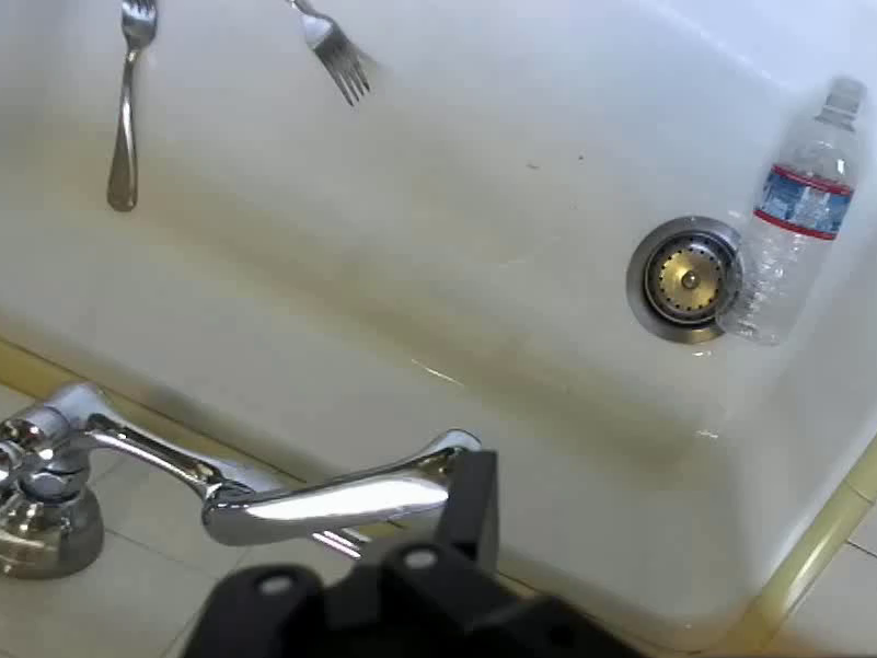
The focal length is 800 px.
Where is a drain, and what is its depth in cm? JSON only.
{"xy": [685, 253], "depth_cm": 69.5}
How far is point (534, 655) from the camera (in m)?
0.09
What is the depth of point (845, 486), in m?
0.59
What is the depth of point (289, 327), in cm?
72.3
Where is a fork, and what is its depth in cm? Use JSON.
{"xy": [120, 189], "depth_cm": 70.6}
